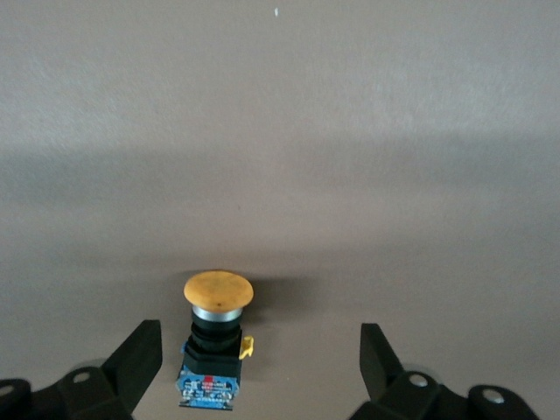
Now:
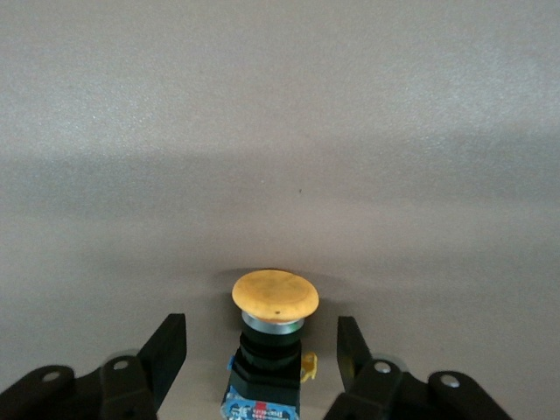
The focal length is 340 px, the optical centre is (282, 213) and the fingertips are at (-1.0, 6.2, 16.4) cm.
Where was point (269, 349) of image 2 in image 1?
[214, 333]
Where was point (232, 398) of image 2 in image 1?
[185, 374]
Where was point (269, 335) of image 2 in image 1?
[213, 322]
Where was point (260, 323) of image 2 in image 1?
[206, 313]
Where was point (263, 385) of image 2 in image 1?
[210, 362]
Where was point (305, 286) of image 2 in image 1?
[243, 284]
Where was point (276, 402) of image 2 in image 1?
[220, 375]
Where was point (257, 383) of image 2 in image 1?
[205, 361]
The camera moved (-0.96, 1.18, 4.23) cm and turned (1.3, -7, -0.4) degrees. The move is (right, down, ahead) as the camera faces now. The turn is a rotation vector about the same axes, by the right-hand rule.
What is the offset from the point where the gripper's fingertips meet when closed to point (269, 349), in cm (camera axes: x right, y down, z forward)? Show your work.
In image 1: (214, 333)
Lens distortion: small
Without the rotation = (214, 333) rotated by (-1.3, 7, 0.4) degrees = (255, 339)
Shift in x = 255 - 269 = -14 px
Pixels from centre = 255 - 282 = -27 px
Depth = (focal length * move right - pixels from centre * move ahead) / shift = (340 * (-0.96) - (-27) * 4.23) / (-14) = (-326.4 - (-114.21)) / (-14) = -212.19 / (-14) = 15.2 cm
Right of the camera = (x - centre x) * depth / focal length = (269 - 282) * 15.2 / 340 = -0.6 cm
Down from the camera = (y - centre y) * depth / focal length = (349 - 213) * 15.2 / 340 = 6.1 cm
Offset = (right, down, depth) - fingertips = (-0.6, 6.1, 15.2) - (-1.0, 6.2, 16.4) = (0.4, -0.1, -1.2) cm
Would the fingertips close on that exact spot? yes
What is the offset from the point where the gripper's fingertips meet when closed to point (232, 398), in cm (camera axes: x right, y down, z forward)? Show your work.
In image 1: (185, 374)
Lens distortion: small
Without the rotation = (185, 374) rotated by (-1.3, 7, 0.4) degrees = (227, 379)
Shift in y = 379 - 398 = -19 px
Pixels from centre = 379 - 213 = 166 px
Depth = (focal length * move down - pixels from centre * move ahead) / shift = (340 * 1.18 - 166 * 4.23) / (-19) = (401.2 - 702.18) / (-19) = -300.98 / (-19) = 15.8 cm
Right of the camera = (x - centre x) * depth / focal length = (232 - 282) * 15.8 / 340 = -2.3 cm
Down from the camera = (y - centre y) * depth / focal length = (398 - 213) * 15.8 / 340 = 8.6 cm
Offset = (right, down, depth) - fingertips = (-2.3, 8.6, 15.8) - (-1.0, 6.2, 16.4) = (-1.3, 2.4, -0.6) cm
Would the fingertips close on that exact spot? no
